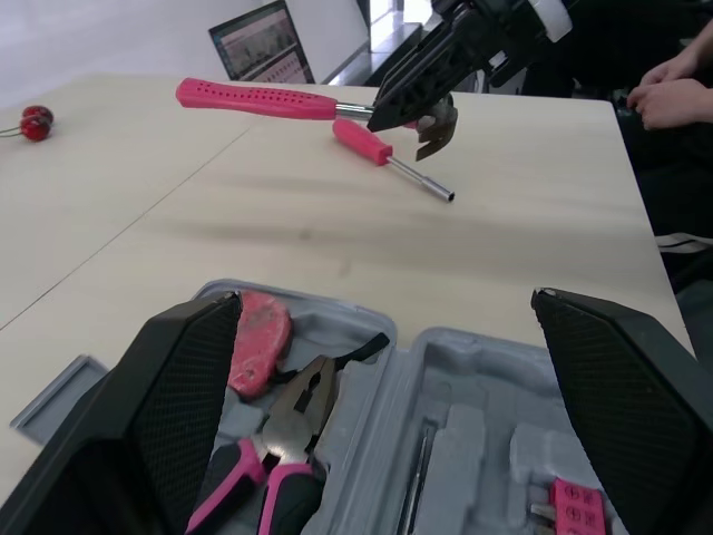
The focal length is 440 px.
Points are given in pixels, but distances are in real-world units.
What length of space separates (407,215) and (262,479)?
8.84 inches

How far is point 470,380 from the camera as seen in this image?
8.19 inches

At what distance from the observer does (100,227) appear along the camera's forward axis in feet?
1.205

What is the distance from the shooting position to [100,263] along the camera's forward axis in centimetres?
32.5

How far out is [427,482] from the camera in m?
0.170

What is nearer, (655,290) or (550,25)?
(550,25)

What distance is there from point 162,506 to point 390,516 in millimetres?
115

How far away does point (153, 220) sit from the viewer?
37.0 cm

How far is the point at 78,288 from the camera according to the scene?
304 millimetres

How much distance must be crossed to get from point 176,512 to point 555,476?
0.152 m

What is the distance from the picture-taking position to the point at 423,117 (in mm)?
243

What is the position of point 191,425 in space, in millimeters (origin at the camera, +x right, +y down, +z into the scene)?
(-27, 26, 73)

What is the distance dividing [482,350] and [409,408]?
0.051 meters

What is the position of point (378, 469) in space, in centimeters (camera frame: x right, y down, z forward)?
(0.9, 7.8, 17.1)

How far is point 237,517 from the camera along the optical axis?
0.549 feet

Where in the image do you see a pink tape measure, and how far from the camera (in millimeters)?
(259,328), 228 millimeters

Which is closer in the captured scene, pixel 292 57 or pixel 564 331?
pixel 564 331

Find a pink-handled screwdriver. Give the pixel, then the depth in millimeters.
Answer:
(370,144), 422 millimeters
